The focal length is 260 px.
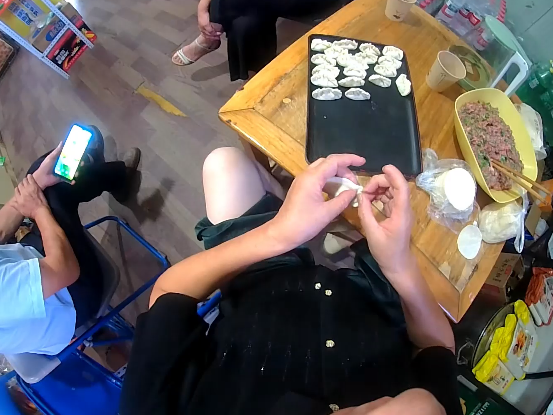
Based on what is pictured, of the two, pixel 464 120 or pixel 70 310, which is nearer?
pixel 464 120

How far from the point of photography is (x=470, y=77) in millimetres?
451

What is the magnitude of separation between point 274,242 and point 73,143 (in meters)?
0.67

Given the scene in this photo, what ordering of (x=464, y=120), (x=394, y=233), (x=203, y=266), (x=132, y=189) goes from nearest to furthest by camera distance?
1. (x=394, y=233)
2. (x=203, y=266)
3. (x=464, y=120)
4. (x=132, y=189)

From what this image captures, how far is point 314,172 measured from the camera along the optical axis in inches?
11.79

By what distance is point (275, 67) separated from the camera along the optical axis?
0.48m

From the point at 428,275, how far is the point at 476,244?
0.14 metres

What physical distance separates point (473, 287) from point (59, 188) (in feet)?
3.81

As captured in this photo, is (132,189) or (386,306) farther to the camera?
(132,189)

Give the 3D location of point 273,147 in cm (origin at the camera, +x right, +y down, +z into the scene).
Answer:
(-0.5, -11.0, 46.0)

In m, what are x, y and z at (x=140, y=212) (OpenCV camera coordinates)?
(-0.663, 0.015, 1.126)

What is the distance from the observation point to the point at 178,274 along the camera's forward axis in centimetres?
35.7

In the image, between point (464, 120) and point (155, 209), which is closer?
point (464, 120)

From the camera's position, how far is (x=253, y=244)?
1.060 feet

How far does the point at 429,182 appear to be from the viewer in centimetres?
42.3

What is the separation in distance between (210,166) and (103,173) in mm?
619

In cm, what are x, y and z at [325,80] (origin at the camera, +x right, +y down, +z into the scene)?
(9.6, -25.3, 45.6)

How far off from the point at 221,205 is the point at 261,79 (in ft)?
0.92

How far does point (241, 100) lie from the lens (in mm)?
477

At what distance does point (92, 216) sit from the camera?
3.631ft

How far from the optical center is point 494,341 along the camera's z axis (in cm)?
61.9

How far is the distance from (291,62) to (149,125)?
970mm

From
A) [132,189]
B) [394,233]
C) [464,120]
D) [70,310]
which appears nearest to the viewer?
[394,233]
